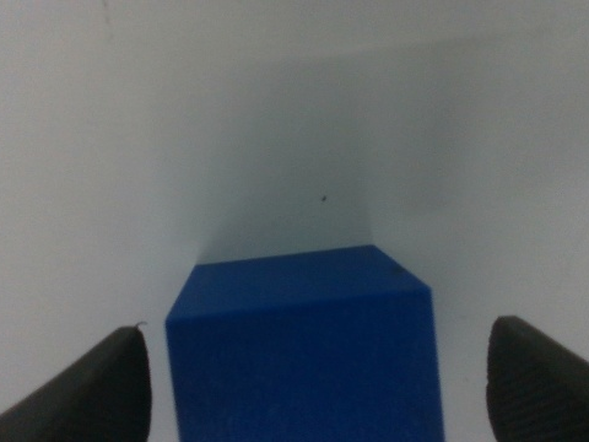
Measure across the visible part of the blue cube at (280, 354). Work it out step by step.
True span ≈ 5.7 cm
Edges: (171, 365), (434, 340)
Apparent span = √((434 − 171)² + (365 − 340)²) = 264 px
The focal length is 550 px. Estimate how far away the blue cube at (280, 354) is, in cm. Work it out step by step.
Depth = focal length × true span ÷ apparent span = 550 × 5.7 ÷ 264 = 11.9 cm
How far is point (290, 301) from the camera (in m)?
0.12
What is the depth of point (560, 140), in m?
0.16
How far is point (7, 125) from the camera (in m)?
0.15
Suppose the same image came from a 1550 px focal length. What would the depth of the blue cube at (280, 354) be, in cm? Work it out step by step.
Depth = focal length × true span ÷ apparent span = 1550 × 5.7 ÷ 264 = 33.5 cm
